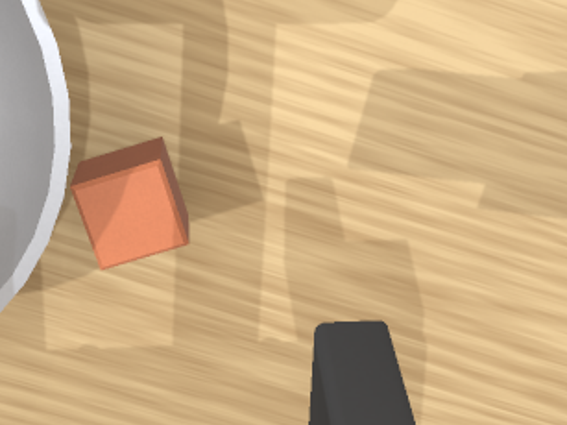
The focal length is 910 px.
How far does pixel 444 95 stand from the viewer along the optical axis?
20.9cm

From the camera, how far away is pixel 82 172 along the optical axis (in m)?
0.195

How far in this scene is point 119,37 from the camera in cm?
19.7

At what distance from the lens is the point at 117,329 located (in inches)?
8.69

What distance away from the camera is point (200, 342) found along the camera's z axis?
0.736ft

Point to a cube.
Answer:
(130, 204)
